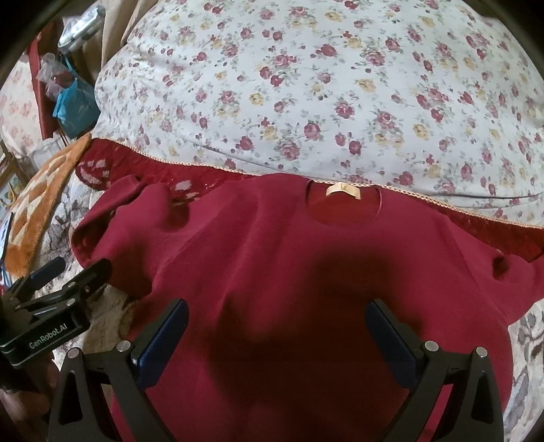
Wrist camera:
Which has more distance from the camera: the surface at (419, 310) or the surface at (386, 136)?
The surface at (386, 136) is deeper.
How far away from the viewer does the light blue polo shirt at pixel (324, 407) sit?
I don't see a light blue polo shirt.
